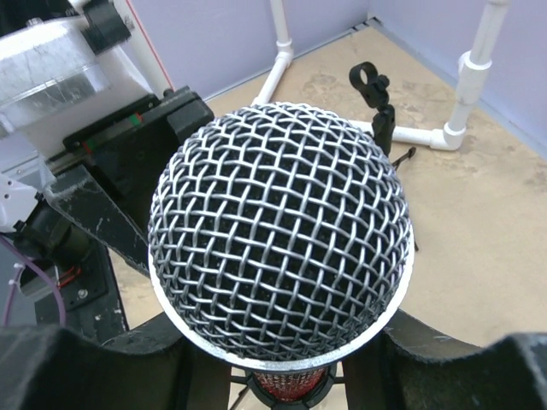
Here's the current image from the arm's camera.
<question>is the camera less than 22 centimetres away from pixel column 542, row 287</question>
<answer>nope</answer>
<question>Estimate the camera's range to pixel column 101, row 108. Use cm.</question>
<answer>18.0 centimetres</answer>
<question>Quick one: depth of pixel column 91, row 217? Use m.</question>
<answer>0.183 metres</answer>
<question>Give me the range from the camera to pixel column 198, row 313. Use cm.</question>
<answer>7.4 centimetres</answer>
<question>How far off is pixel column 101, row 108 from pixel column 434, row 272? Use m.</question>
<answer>0.480 metres</answer>
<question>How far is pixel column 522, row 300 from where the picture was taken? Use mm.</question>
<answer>472 millimetres</answer>
